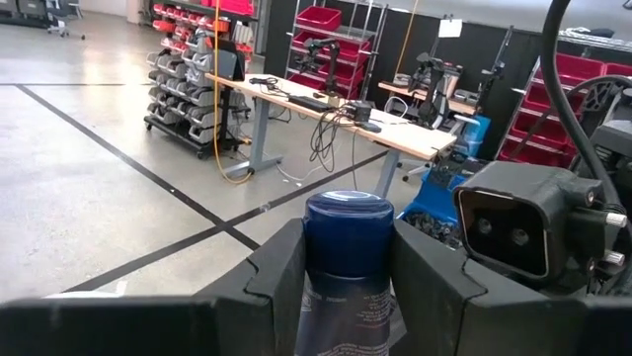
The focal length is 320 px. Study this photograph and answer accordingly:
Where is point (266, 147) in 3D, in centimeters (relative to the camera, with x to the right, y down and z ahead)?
(-55.9, -35.1, 341.0)

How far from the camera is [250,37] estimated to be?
283.8 centimetres

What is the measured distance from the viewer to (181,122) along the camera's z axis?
2967mm

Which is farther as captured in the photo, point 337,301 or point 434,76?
point 434,76

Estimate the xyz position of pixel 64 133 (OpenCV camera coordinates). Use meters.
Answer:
(-2.229, -0.419, 2.774)

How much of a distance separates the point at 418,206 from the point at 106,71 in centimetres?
478.0

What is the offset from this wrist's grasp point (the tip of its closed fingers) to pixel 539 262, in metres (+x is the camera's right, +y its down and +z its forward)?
(0.092, 0.019, 0.037)

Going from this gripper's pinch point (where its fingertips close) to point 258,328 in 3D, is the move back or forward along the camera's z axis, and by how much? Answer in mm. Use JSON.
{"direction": "back", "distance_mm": 56}

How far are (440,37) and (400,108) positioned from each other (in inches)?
76.27

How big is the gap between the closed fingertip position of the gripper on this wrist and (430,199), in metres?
2.346

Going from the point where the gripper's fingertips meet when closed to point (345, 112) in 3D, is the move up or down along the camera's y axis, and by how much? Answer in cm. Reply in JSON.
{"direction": "up", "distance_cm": 46.3}

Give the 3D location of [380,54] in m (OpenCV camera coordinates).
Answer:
(0.905, -1.835, 4.652)

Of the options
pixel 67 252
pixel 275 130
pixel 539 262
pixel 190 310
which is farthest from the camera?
pixel 275 130

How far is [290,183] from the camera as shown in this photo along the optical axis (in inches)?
109.95

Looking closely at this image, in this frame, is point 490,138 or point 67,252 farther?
point 490,138

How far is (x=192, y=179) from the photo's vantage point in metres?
2.515

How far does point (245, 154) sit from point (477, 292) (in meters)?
3.139

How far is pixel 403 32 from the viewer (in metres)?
4.417

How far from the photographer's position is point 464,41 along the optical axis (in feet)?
12.543

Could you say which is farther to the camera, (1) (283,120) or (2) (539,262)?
(1) (283,120)

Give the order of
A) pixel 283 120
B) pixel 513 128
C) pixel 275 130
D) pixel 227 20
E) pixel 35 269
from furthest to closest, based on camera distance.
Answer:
pixel 283 120, pixel 275 130, pixel 513 128, pixel 227 20, pixel 35 269

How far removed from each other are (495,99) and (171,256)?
3.609 metres

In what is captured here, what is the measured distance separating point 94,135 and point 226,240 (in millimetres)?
1881

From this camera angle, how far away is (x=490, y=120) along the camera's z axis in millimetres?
3607

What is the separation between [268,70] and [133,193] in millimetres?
3762

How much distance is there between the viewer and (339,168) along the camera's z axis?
329.4 cm

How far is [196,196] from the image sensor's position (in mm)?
2305
